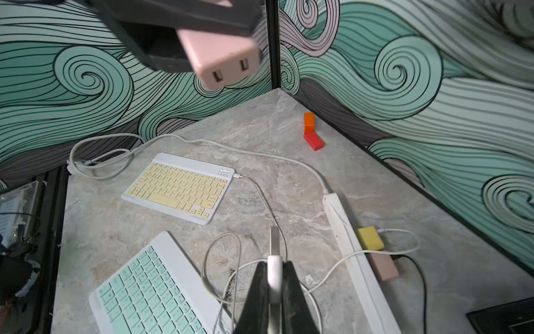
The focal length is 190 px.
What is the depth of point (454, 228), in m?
0.372
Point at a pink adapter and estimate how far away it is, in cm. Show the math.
Location: (222, 57)
Opposite edges: (190, 62), (248, 37)
Size in the image = sqrt((248 - 190)^2 + (62 - 37)^2) = 63 px
Actual size ≈ 3.8 cm
Depth = focal length * actual size / size in the image = 190 * 3.8 / 63 = 11.5 cm
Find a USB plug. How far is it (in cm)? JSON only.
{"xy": [274, 240], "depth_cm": 10.4}
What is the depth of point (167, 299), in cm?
32.5
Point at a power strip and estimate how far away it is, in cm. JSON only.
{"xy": [344, 228], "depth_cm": 34.3}
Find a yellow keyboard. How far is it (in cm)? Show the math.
Location: (179, 187)
Opposite edges: (168, 214), (187, 158)
Size in the image = sqrt((187 - 168)^2 + (214 - 158)^2) = 59 px
Actual size ≈ 15.8 cm
Depth = focal length * actual size / size in the image = 190 * 15.8 / 59 = 50.9 cm
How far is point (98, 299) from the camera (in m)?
0.331
